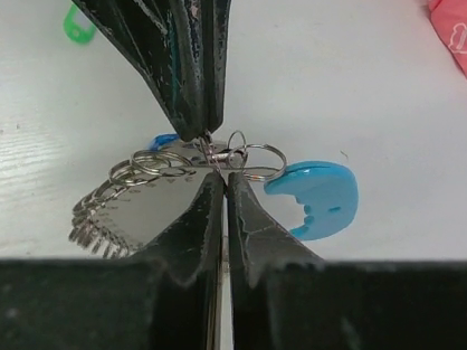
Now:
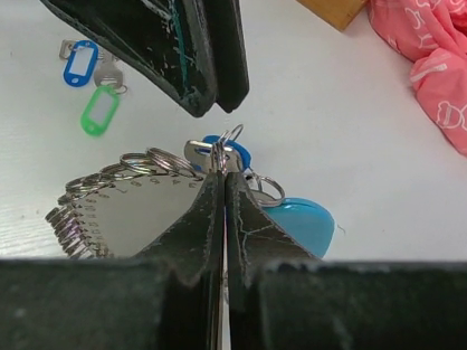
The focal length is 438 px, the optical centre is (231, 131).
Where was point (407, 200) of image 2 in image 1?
[412, 127]
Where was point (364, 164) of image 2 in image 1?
[371, 88]
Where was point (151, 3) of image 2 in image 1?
moved
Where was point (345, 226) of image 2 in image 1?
[348, 152]
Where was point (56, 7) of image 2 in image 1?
moved
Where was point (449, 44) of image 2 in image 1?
out of view
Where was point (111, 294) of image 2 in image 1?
on the gripper
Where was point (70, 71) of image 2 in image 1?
out of view
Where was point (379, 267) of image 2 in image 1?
on the gripper
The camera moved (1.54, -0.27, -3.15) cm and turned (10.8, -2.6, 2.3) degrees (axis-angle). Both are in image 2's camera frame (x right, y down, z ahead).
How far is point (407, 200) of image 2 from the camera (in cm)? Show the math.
Same point in image 1: (412, 127)
Lens distortion: small
Corrected for the turn = (412, 127) rotated by (-10.8, 2.6, -2.3) degrees = (440, 203)
Shift in x = 440 - 407 = 33 px
Pixels from centre = 440 - 231 = 209 px
Depth = (focal length * move right - pixels from centre * move ahead) / shift = (438 * 1.54 - 209 * (-3.15)) / 33 = (674.52 - (-658.35)) / 33 = 1332.87 / 33 = 40.4 cm
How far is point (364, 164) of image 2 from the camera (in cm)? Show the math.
Same point in image 1: (371, 88)
Lens distortion: small
Corrected for the turn = (371, 88) rotated by (-10.8, 2.6, -2.3) degrees = (393, 165)
Shift in x = 393 - 364 = 29 px
Pixels from centre = 393 - 231 = 162 px
Depth = (focal length * move right - pixels from centre * move ahead) / shift = (438 * 1.54 - 162 * (-3.15)) / 29 = (674.52 - (-510.3)) / 29 = 1184.82 / 29 = 40.9 cm
